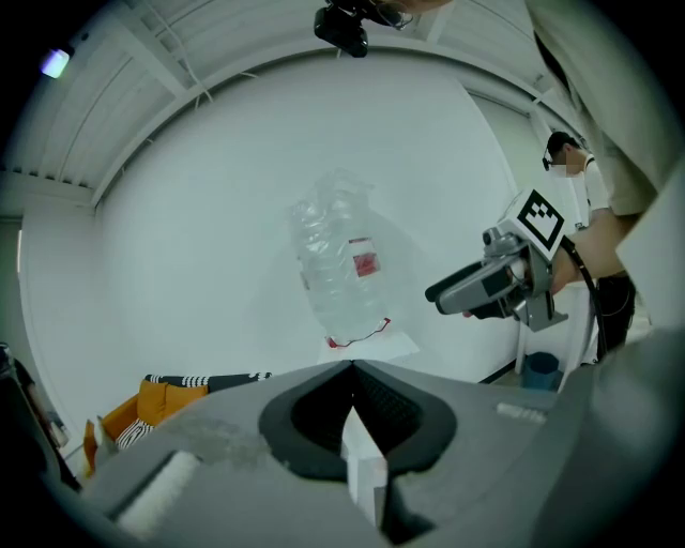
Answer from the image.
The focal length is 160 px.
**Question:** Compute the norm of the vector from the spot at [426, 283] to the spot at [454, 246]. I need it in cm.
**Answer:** 25.5 centimeters

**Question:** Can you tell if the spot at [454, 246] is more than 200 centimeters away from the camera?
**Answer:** no

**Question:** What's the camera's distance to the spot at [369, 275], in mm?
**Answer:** 432 millimeters

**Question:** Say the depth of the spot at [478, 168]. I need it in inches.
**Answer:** 28.5 inches

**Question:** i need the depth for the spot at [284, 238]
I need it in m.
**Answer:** 0.764 meters

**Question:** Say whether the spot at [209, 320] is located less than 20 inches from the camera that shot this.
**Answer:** no

